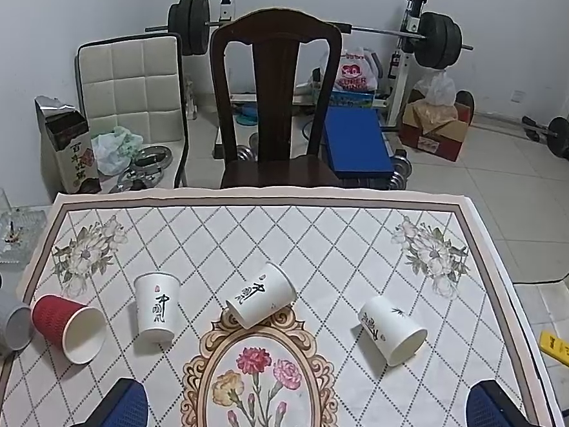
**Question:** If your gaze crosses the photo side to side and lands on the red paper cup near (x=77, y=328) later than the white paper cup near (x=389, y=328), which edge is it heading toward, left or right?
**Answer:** Left

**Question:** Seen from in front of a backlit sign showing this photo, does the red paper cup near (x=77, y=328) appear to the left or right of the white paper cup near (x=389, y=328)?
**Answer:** Left

